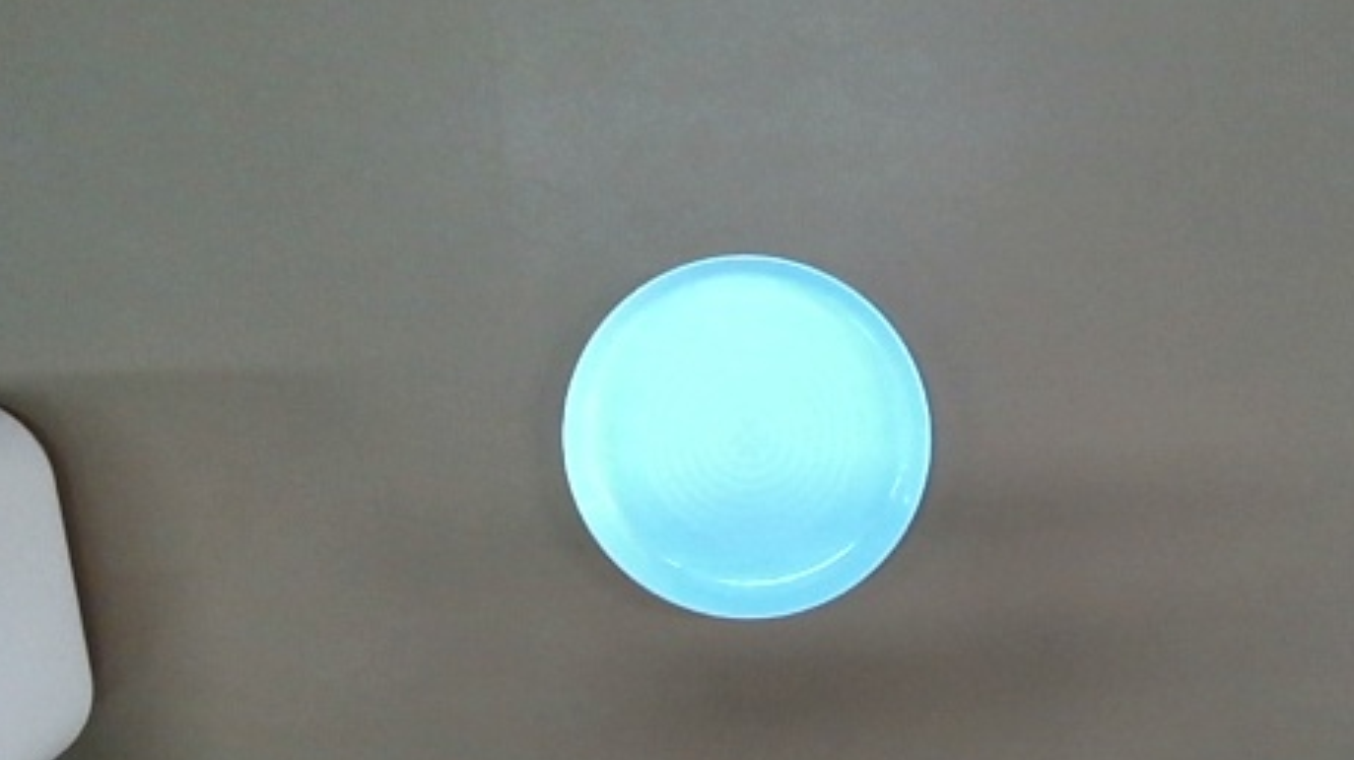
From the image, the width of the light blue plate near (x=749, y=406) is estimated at 18 centimeters.
